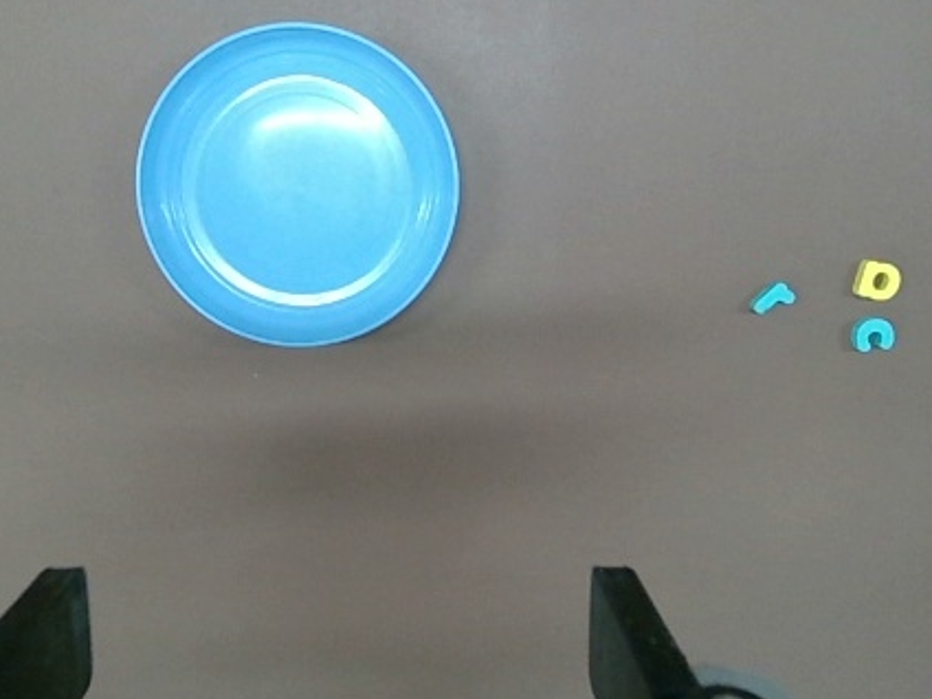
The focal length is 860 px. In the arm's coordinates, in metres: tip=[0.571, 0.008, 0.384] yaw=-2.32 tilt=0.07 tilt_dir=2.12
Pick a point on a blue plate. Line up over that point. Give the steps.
Blue plate: pixel (300, 185)
Where the gripper would land: (391, 270)
Error right in the picture: about -0.057 m
Error up in the picture: about 0.054 m
Picture right, in the arm's axes = (cos(yaw), sin(yaw)) = (cos(-2.32), sin(-2.32)) = (-0.681, -0.732)
Picture up, in the arm's axes = (-sin(yaw), cos(yaw)) = (0.732, -0.681)
Move = error right * picture right + error up * picture up = -0.057 * (-0.681, -0.732) + 0.054 * (0.732, -0.681) = (0.078, 0.005) m
New position = tip + move = (0.571, 0.008) + (0.078, 0.005) = (0.649, 0.013) m
Length of the move = sqrt(0.078^2 + 0.005^2) = 0.078 m
Lined up already (within 0.02 m)? 0.078 >= 0.02, so no
